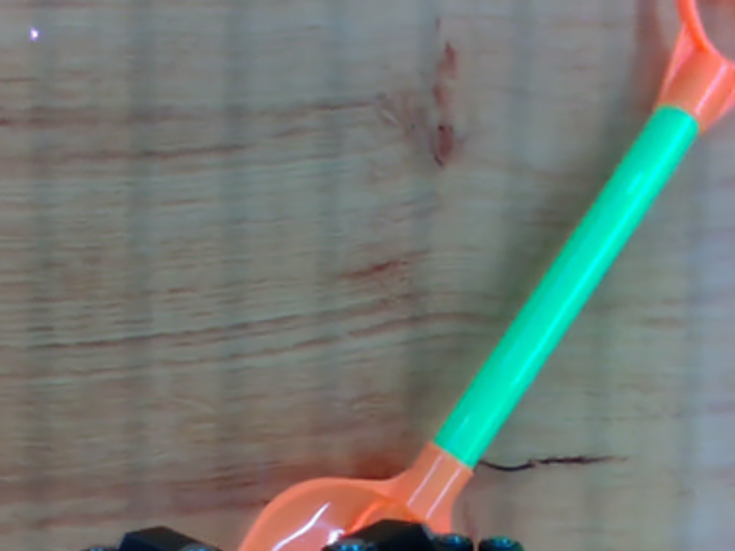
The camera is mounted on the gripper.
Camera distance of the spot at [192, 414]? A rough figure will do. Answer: 363 mm
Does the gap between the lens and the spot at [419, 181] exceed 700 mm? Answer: No
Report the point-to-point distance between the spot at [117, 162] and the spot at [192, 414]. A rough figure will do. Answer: 110 mm
